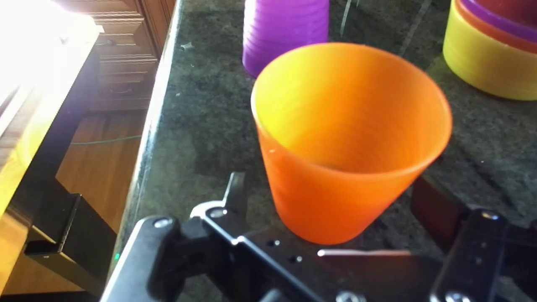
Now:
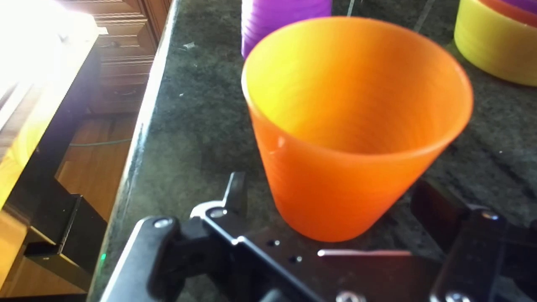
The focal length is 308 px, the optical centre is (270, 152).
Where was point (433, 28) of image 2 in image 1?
[423, 41]
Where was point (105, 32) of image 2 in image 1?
[101, 30]
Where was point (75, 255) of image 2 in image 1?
[75, 253]
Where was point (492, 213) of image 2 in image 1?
on the gripper
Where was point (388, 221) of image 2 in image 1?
[379, 226]
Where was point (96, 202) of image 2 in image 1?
[93, 200]
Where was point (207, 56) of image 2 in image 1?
[210, 66]
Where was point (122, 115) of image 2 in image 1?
[118, 113]
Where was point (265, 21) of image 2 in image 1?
[265, 34]
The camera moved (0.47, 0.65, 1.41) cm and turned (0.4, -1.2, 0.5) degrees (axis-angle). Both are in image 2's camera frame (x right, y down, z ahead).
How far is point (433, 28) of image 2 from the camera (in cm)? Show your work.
Match in image 1: (423, 41)
Lens distortion: small
Without the rotation = (423, 41) rotated by (-0.4, 1.2, -0.5) degrees = (430, 41)
Disparity in y = 41 - 28 = 13 px
Pixels from centre = 41 - 152 = -111 px
Depth = (focal length * move down - pixels from centre * move ahead) / disparity = (308 * 0.65 - (-111) * 1.41) / 13 = (200.2 - (-156.51)) / 13 = 356.71 / 13 = 27.4 cm
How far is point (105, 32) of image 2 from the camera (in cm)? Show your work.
Match in image 1: (101, 30)
Lens distortion: small
Without the rotation = (101, 30) rotated by (-0.4, 1.2, -0.5) degrees = (109, 35)
Disparity in x = 109 - 105 = 4 px, too small to triangulate
Depth by eye: about 108.4 cm
